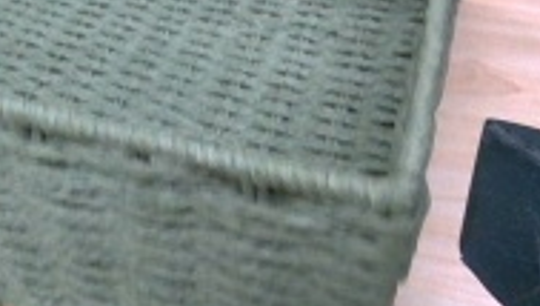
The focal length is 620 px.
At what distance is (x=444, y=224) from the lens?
26.8 centimetres

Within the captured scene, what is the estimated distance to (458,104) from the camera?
313 mm

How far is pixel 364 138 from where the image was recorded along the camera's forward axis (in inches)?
11.45

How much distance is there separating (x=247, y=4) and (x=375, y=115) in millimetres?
107

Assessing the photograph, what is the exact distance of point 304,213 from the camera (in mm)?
136

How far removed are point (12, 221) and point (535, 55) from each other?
0.271 m

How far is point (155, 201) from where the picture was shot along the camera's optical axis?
14.8 cm

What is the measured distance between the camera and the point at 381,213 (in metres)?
0.129

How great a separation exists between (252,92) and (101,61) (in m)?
0.086

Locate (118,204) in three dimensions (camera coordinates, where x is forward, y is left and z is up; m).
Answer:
(0.154, 0.038, -0.013)

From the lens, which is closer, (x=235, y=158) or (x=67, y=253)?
(x=235, y=158)

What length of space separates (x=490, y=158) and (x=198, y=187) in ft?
0.212

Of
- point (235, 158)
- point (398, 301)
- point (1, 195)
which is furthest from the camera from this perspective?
point (398, 301)

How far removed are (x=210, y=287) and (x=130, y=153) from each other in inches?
1.99

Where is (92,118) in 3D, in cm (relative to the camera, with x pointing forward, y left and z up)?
(13.9, 4.1, 0.8)

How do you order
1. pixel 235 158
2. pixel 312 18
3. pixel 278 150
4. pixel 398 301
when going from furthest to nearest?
pixel 312 18, pixel 278 150, pixel 398 301, pixel 235 158

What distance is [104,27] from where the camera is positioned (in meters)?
0.344

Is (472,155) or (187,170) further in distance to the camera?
(472,155)

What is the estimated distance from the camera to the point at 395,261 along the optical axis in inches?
5.37

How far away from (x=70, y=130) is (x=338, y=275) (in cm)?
7.0

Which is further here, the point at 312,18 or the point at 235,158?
the point at 312,18

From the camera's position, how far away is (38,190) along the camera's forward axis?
0.161 m

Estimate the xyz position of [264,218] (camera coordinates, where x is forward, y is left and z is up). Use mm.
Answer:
(139, 2, -14)
